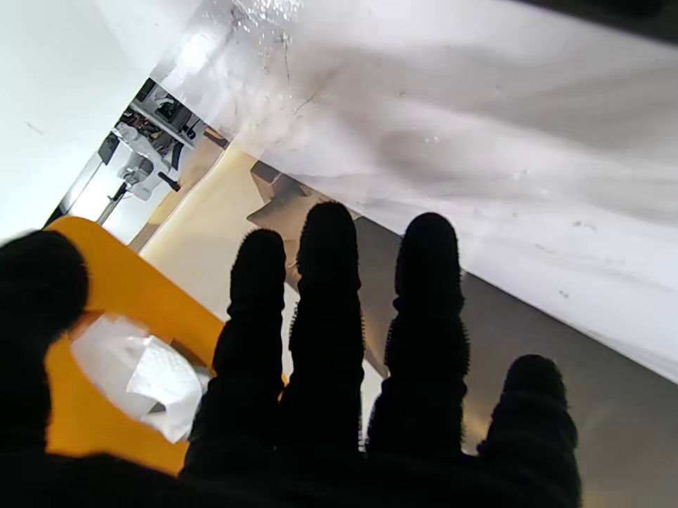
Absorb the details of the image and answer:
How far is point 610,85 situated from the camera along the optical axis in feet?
0.413

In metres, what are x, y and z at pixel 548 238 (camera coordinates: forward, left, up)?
(0.262, -0.136, 0.010)

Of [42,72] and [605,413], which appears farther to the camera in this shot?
[42,72]

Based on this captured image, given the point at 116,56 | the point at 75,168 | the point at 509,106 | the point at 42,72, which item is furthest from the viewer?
the point at 75,168

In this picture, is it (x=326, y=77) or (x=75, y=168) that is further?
(x=75, y=168)

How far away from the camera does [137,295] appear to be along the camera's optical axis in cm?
18.0

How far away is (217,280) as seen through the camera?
74.8cm

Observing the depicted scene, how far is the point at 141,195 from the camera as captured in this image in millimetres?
2814

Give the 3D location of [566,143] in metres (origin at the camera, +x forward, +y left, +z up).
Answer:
(0.164, -0.092, 0.045)

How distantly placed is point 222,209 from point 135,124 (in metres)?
2.350

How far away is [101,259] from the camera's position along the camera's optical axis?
0.576 feet

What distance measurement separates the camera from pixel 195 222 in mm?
870

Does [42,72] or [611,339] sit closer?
[611,339]

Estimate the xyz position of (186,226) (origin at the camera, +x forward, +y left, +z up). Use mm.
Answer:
(879, 359, 65)

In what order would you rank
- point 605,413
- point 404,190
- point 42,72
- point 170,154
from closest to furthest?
point 404,190
point 605,413
point 42,72
point 170,154

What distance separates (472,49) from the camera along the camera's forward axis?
14.8 centimetres

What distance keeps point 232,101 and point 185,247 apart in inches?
17.63

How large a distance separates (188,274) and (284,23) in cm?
67.1

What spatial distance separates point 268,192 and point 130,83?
1.618 ft

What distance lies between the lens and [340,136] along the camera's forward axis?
13.48 inches

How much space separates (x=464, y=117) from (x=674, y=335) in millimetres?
228

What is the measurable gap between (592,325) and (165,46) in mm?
543

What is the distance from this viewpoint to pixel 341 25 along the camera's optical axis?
0.186 m
